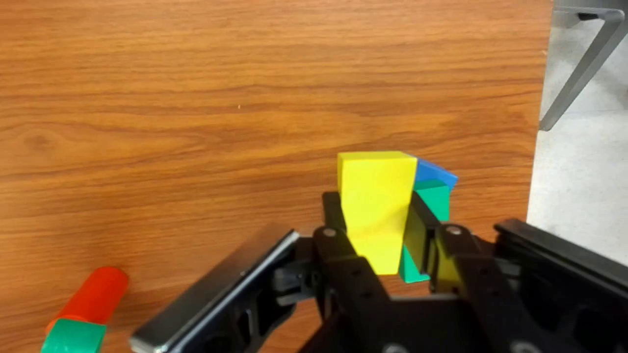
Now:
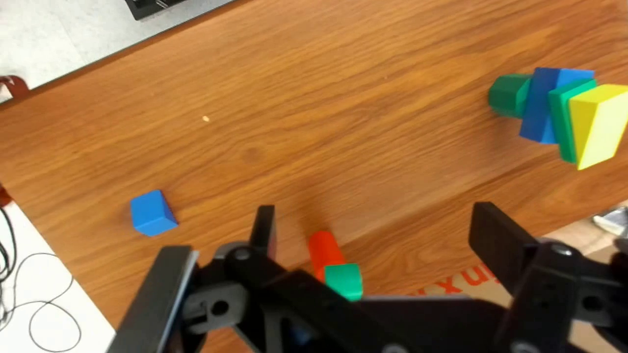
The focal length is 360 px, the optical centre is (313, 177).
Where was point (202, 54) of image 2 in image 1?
out of view
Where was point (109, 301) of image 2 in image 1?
out of view
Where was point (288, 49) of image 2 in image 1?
[121, 30]
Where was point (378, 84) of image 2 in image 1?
[227, 111]
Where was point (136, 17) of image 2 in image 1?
out of view
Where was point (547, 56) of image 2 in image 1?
[436, 146]
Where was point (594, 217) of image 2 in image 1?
hidden
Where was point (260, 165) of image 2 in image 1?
[49, 161]
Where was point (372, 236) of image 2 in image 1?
[180, 294]
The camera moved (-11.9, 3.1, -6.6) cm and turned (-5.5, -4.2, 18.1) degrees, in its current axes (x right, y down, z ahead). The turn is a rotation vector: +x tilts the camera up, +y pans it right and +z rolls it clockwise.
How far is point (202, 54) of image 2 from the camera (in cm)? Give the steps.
Same point in image 1: out of view, so can't triangulate
Depth: about 29.9 cm
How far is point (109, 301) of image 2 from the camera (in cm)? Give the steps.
Same point in image 1: out of view, so can't triangulate
Depth: about 35.6 cm
